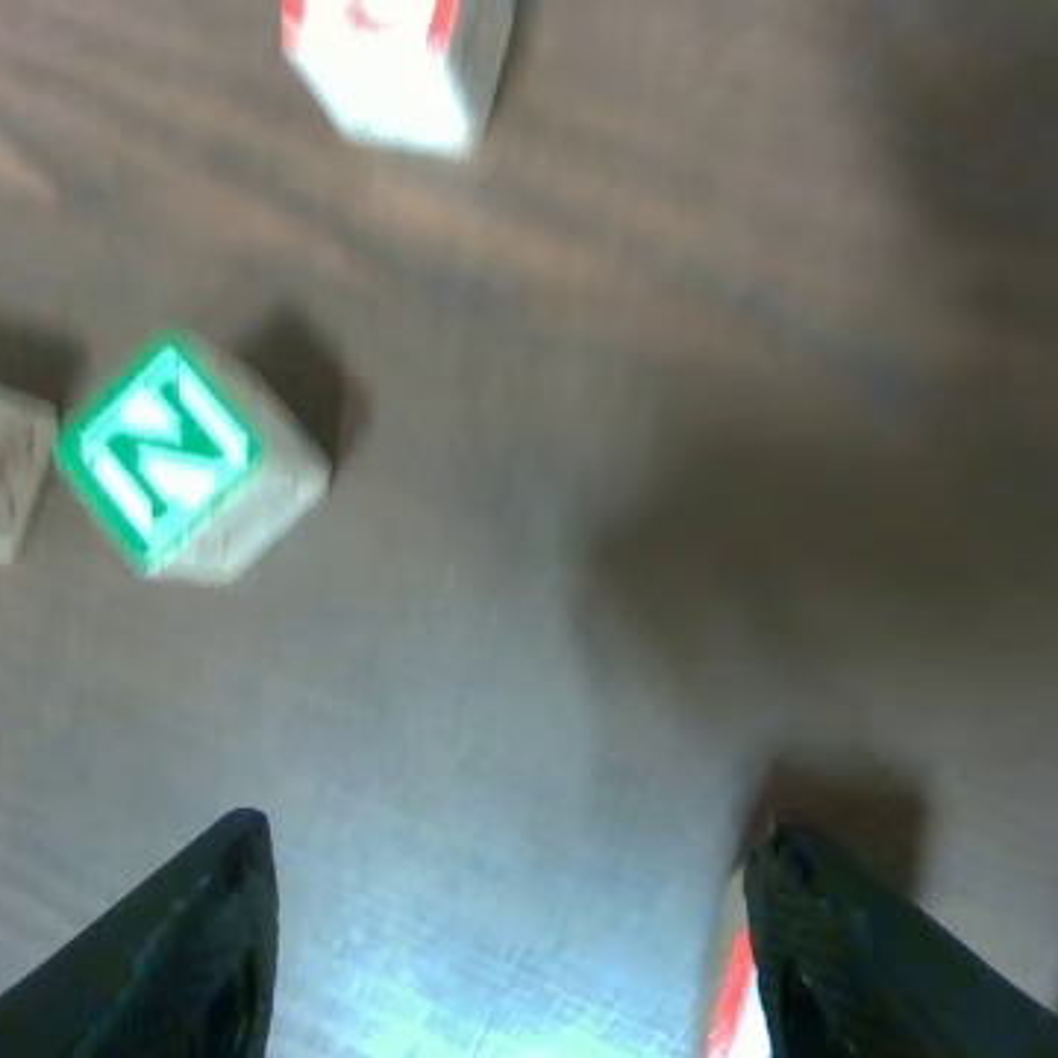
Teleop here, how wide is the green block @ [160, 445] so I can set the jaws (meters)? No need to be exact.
I'd put it at 0.03 m.
